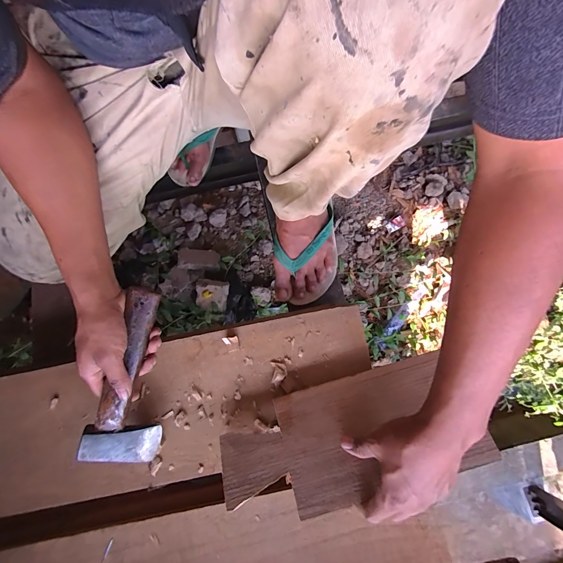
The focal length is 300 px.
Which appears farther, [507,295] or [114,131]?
[114,131]

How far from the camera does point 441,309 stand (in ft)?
4.857

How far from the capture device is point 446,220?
4.871 ft

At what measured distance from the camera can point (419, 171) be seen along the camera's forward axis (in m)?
1.492

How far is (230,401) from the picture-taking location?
0.433 meters

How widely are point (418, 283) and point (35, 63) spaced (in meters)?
1.545

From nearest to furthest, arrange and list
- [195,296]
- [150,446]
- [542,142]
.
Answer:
[542,142] < [150,446] < [195,296]

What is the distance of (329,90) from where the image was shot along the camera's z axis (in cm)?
14.0

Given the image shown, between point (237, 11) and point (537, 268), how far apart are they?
250mm

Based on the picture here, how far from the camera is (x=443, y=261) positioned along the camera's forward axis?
1488 millimetres

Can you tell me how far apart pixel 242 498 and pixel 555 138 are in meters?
0.450

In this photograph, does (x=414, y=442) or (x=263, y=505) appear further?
(x=263, y=505)

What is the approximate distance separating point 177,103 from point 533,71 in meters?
0.333

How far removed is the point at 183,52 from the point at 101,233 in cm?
22.3

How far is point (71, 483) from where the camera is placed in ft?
1.375

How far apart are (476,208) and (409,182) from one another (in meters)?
1.413

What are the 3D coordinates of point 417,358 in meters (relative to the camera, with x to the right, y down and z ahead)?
(0.192, 0.110, 0.419)

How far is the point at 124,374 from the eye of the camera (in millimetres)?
364

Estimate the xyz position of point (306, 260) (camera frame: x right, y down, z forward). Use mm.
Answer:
(41, -35, 497)

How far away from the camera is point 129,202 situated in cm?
43.3

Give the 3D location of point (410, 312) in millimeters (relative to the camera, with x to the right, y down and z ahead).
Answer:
(663, 160, 1518)

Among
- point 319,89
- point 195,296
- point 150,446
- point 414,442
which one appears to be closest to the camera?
point 319,89

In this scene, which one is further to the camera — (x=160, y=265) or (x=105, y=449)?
(x=160, y=265)
